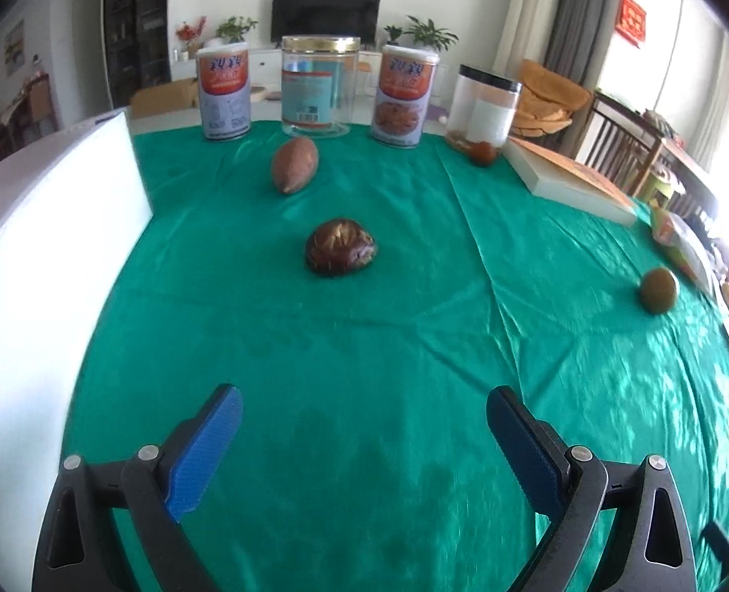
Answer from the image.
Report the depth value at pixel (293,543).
9.8 centimeters or so.

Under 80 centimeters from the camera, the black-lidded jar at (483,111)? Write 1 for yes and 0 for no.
1

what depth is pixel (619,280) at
Estimated at 24.1 centimeters.

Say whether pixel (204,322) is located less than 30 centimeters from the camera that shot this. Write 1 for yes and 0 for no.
1

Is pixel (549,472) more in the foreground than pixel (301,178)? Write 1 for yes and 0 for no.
1

